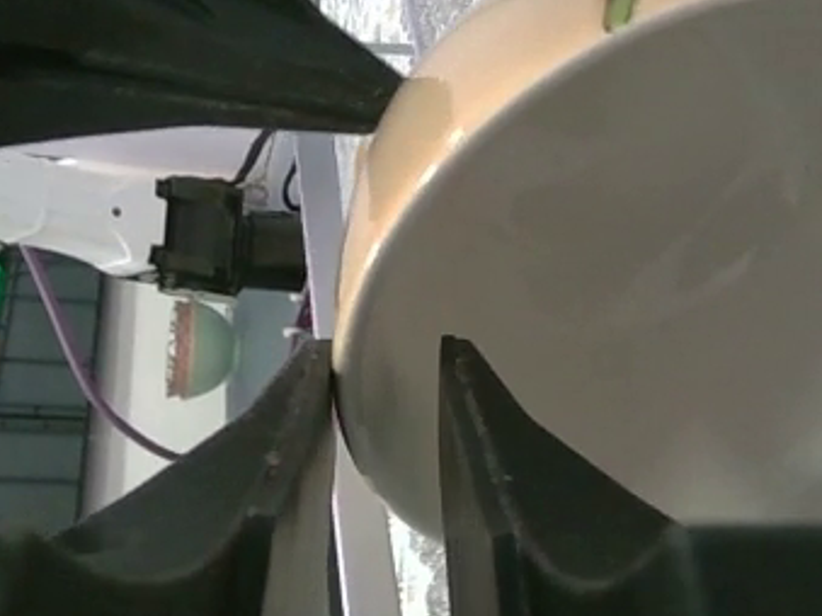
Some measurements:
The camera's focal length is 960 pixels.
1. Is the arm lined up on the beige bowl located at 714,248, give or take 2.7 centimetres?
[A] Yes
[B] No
B
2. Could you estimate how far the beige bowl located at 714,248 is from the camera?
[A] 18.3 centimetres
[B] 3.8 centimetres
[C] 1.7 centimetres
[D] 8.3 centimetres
A
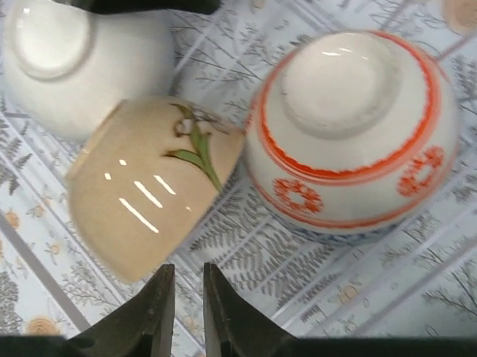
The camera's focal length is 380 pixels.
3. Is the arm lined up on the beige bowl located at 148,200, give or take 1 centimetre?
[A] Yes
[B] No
B
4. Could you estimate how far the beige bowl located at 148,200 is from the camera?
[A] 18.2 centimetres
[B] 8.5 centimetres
A
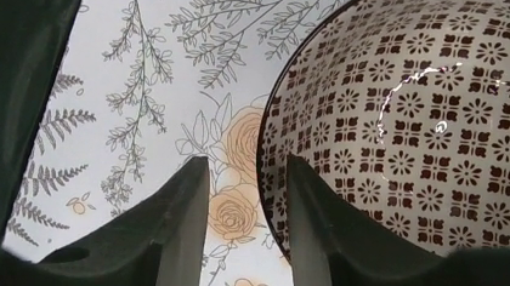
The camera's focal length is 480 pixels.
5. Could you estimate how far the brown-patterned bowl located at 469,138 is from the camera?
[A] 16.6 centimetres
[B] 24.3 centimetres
A
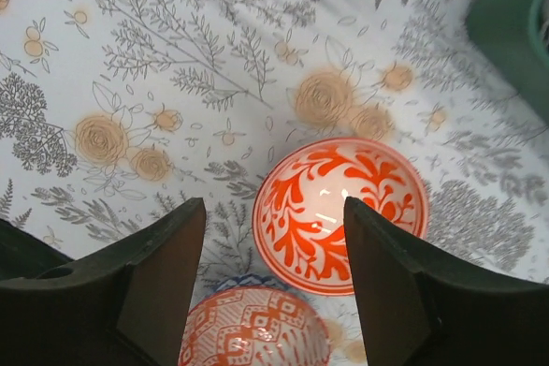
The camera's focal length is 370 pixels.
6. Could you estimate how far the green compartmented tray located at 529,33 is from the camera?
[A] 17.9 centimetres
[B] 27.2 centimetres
A
